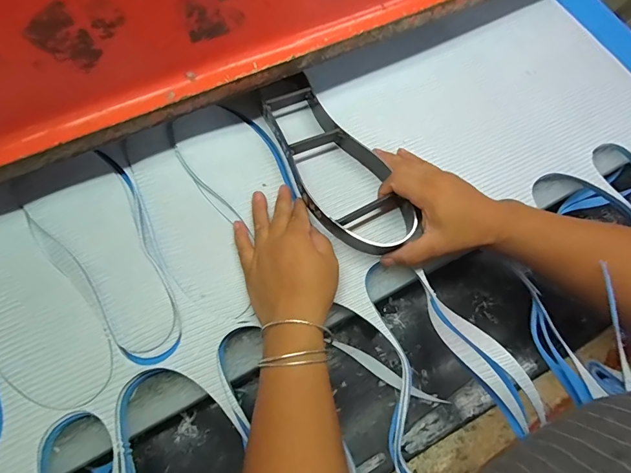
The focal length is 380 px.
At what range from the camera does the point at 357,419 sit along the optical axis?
1.267ft

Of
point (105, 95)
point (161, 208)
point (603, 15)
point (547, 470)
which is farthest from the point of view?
point (603, 15)

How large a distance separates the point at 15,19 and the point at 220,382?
329mm

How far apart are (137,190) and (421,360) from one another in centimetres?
36.1

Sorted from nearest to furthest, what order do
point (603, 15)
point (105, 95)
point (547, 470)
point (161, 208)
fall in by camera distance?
point (547, 470), point (105, 95), point (161, 208), point (603, 15)

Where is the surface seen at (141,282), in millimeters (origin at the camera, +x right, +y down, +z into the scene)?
(-174, 46, 381)

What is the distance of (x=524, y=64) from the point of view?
0.529 m

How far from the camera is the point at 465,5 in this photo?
0.477 meters

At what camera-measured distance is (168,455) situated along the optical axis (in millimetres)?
372

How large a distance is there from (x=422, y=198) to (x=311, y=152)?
14.6 centimetres

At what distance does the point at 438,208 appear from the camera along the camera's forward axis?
14.79 inches

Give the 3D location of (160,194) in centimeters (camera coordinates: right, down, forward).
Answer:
(-17.0, -4.7, 41.8)

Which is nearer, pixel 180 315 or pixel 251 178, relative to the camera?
pixel 180 315

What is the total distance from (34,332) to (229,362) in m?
0.187

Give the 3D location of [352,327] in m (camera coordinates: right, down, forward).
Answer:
(0.041, 0.102, 0.427)

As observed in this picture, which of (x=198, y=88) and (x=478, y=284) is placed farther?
(x=478, y=284)

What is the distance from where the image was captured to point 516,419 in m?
0.300

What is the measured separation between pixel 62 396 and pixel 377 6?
0.517m

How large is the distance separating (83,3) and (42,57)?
5.7cm

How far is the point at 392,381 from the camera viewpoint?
400 millimetres

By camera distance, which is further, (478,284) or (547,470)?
(478,284)

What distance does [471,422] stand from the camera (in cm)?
38.3

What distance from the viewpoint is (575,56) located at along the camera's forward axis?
0.537 m
